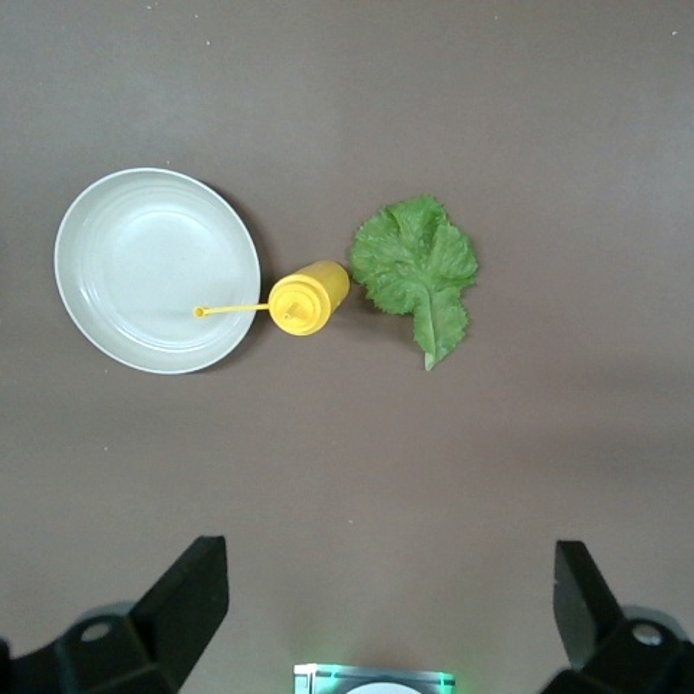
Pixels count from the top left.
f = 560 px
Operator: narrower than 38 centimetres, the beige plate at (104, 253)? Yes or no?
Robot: Yes.
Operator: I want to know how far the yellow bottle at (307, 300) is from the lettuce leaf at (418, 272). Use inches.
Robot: roughly 6.4 inches
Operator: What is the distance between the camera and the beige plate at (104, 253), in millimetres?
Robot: Roughly 547 millimetres from the viewpoint.
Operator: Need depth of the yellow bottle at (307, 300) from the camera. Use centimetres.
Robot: Maybe 41.7 centimetres.
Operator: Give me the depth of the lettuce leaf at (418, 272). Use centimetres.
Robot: Around 55.2 centimetres.
